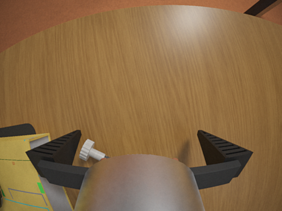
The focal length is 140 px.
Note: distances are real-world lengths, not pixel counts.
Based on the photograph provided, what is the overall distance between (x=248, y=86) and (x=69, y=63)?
21.1 centimetres

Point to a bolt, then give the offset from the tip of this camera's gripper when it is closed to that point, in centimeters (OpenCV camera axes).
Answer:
(90, 151), offset (-4.2, 1.5, -1.0)

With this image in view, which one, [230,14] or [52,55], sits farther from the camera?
[230,14]

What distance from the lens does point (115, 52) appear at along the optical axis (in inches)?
5.06

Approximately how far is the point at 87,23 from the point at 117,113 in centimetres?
10.3

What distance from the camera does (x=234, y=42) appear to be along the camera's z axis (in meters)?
0.142

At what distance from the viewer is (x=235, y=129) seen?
13.9 cm

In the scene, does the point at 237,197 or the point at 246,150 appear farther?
the point at 237,197

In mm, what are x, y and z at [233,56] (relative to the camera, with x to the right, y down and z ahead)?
(114, -60, 141)

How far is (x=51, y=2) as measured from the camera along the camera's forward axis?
88.3 centimetres

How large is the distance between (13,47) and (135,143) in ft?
0.632

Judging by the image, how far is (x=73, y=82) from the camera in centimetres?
12.4

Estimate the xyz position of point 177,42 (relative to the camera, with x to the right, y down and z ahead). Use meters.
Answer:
(0.038, -0.066, 0.134)

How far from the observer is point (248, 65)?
0.143m

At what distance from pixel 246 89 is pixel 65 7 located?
1376 mm

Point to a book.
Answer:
(27, 178)

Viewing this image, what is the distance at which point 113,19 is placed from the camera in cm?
12.9

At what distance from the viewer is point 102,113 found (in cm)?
12.6
